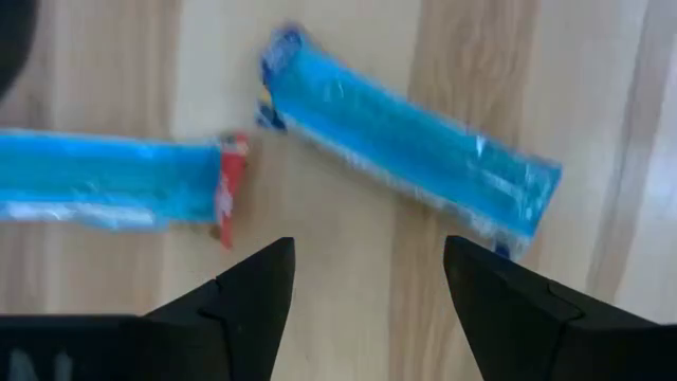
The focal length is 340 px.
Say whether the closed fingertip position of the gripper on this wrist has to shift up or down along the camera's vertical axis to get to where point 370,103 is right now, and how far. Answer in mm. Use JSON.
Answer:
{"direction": "up", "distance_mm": 49}

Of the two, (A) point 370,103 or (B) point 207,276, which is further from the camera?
(B) point 207,276

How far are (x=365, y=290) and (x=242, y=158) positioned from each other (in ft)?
0.234

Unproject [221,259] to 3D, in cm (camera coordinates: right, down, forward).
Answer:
(-4.7, 2.6, 13.5)

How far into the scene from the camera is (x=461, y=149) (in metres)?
0.119

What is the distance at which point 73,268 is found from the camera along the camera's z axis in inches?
5.15

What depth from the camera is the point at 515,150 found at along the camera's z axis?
0.138 metres

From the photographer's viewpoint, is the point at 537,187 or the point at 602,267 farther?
the point at 602,267

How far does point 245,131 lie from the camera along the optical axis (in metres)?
0.130

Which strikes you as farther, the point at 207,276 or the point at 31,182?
the point at 207,276

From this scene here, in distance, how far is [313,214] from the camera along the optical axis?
0.444ft

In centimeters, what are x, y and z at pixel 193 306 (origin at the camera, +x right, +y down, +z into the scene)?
(-2.7, 2.1, 6.3)

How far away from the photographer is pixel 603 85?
0.138m

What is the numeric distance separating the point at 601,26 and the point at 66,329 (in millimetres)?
184

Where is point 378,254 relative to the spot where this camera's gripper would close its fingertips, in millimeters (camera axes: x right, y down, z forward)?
(5, 5, 30)

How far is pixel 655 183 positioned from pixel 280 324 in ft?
0.538

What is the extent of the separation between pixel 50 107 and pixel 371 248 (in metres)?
0.131

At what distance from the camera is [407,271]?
0.463 feet

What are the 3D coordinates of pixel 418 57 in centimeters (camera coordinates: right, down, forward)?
(3.0, -5.2, 13.1)

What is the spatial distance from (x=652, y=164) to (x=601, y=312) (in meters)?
0.124

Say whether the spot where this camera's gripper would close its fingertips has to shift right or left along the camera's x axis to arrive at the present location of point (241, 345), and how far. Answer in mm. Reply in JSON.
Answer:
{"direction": "left", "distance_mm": 29}

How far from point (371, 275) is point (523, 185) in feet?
0.218

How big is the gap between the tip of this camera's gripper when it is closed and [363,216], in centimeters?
2.9

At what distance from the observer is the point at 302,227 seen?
0.136m

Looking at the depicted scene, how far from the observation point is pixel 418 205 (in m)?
0.138
